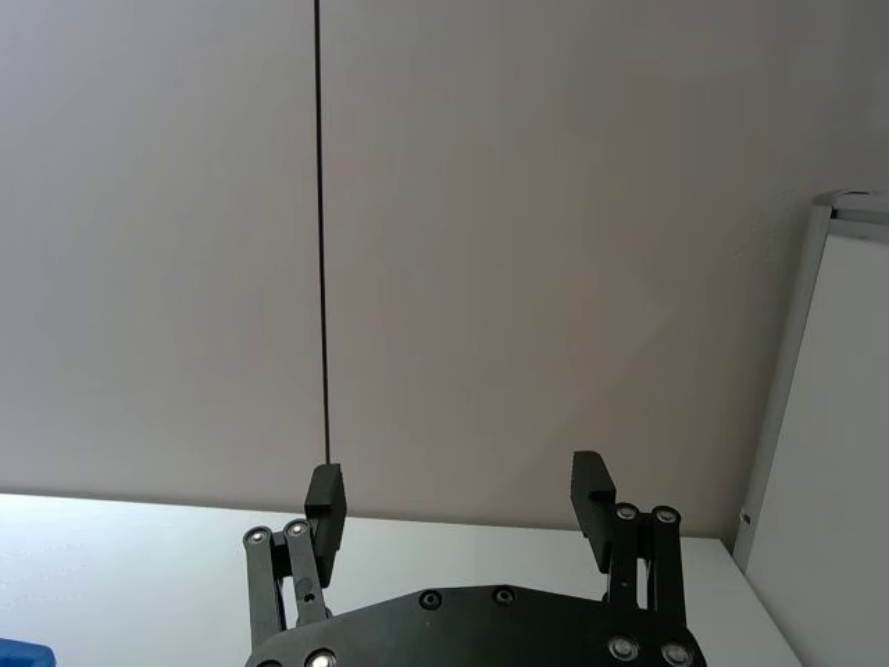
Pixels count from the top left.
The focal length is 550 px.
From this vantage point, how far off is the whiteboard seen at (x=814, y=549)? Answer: Approx. 0.437 metres.
